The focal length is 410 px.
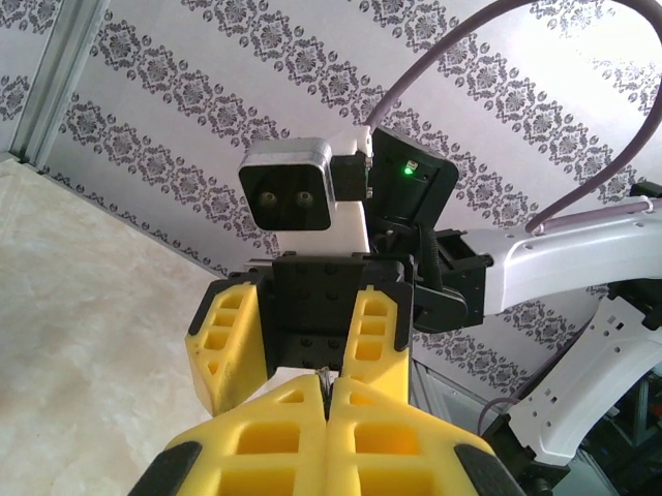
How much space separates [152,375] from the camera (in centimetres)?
41.8

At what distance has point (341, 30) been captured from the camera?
1.928 ft

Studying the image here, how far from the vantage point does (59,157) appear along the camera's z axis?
2.159 feet

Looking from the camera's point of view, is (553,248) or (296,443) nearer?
(296,443)

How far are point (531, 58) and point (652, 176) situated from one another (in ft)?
0.988

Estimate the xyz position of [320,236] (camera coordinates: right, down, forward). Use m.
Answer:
(-0.002, -0.008, 0.226)

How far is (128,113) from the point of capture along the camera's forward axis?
24.88 inches

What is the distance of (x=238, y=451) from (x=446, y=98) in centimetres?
65.0

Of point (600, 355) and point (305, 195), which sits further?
point (600, 355)

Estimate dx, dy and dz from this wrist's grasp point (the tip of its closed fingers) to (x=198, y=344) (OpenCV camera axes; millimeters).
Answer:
(-57, 7, 86)

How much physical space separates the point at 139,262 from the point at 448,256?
421 mm

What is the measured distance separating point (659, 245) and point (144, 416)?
0.463 meters

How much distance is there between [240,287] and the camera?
0.672ft

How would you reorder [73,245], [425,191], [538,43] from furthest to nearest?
1. [538,43]
2. [73,245]
3. [425,191]

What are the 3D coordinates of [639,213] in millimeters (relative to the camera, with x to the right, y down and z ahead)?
(254, -31, 324)

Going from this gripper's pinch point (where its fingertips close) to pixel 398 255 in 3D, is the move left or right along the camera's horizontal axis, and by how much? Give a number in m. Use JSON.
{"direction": "right", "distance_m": 0.040}

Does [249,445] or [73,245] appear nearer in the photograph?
[249,445]

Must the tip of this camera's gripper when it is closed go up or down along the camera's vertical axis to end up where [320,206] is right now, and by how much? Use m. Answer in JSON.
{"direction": "up", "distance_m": 0.056}

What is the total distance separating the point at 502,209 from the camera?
2.285 ft

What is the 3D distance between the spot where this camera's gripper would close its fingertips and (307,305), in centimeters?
13.3

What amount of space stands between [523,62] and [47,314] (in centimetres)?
70.2

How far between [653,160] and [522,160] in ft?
0.718

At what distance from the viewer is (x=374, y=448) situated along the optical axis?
0.074 meters

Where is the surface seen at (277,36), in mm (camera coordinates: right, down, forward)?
(-68, -314, 591)

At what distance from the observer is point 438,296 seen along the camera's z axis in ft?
0.934

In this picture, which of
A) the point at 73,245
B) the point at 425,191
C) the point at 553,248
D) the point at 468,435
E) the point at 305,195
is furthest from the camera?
the point at 73,245

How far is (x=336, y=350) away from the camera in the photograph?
0.756 feet
